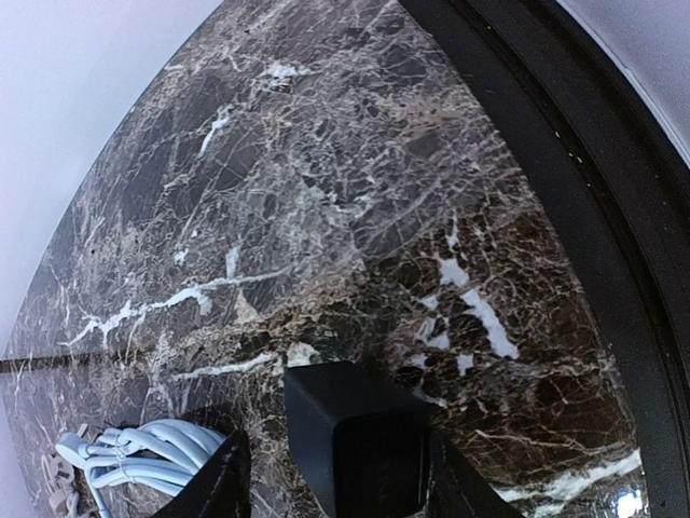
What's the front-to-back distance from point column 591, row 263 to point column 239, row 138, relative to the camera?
8cm

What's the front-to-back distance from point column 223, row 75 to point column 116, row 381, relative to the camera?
5cm

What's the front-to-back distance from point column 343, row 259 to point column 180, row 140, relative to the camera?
6cm

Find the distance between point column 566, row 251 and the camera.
10cm

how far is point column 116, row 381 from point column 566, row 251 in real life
28cm

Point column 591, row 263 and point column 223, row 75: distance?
19cm

